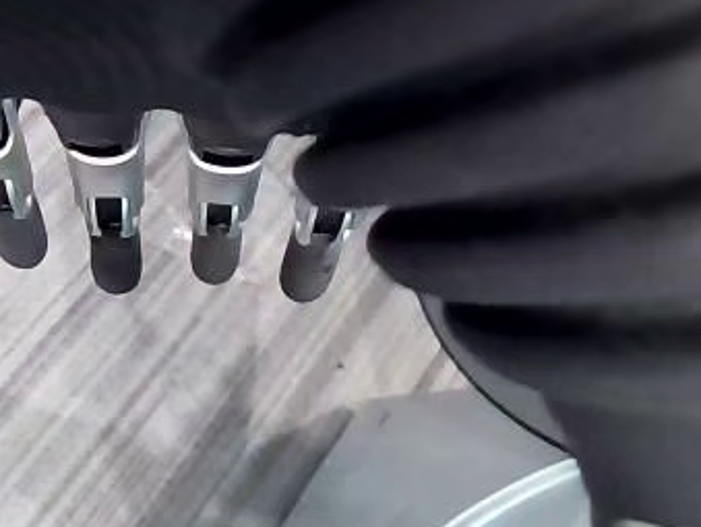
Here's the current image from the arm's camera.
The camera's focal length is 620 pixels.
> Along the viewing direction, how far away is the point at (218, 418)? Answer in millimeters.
646mm.
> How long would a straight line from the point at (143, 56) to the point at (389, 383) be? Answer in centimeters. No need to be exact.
73cm.
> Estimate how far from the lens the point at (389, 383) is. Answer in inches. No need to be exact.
31in.
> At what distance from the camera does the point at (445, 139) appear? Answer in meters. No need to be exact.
0.07m.
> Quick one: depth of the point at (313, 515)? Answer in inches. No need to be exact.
23in.
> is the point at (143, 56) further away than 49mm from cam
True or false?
True.
